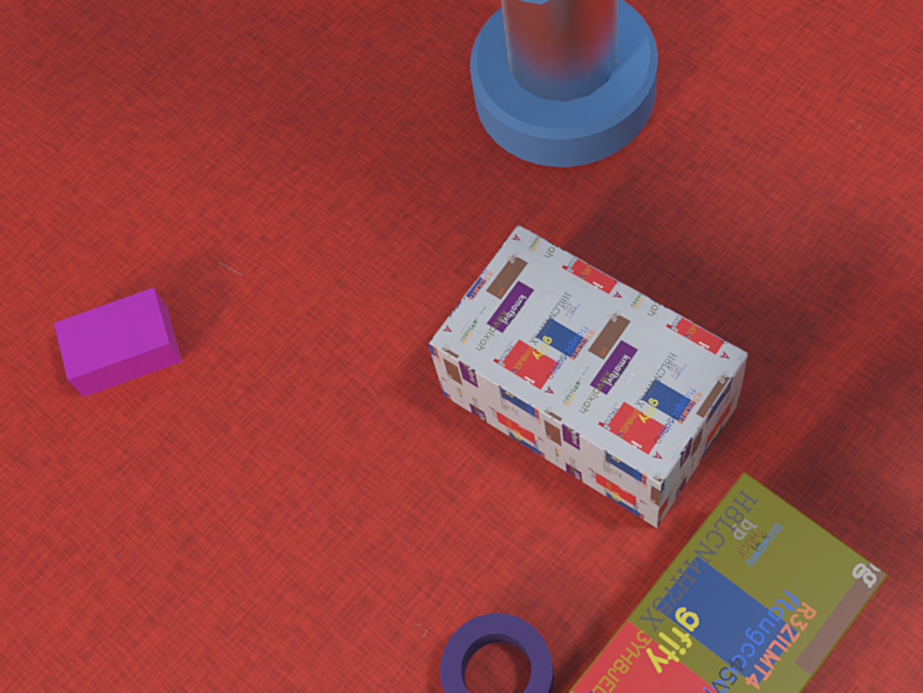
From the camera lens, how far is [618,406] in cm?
59.8

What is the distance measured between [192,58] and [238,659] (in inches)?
14.00

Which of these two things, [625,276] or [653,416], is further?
[625,276]

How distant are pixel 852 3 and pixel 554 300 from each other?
279 millimetres

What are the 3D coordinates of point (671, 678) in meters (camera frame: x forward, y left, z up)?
(0.550, -0.087, -0.137)

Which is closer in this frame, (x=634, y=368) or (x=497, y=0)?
(x=634, y=368)

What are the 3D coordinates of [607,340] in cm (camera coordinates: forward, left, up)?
(61.1, -6.7, 0.3)

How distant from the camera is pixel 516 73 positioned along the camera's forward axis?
2.316 feet

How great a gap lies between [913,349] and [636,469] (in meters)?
0.176

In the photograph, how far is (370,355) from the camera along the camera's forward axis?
0.694m

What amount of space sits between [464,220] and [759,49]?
194 mm

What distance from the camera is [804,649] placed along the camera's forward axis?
0.549m

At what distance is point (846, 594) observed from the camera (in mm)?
557

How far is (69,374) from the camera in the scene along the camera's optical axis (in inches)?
26.84

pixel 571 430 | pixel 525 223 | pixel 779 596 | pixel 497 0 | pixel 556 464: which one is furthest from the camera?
pixel 497 0

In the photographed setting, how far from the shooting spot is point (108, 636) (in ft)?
2.121

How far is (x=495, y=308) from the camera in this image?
2.048ft
